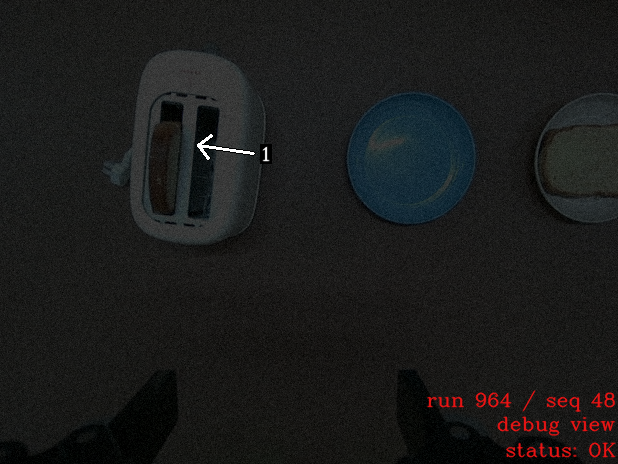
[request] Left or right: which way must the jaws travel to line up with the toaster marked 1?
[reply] left
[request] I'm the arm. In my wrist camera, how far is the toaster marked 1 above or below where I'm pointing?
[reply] up: 146mm
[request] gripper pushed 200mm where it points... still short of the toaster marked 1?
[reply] yes
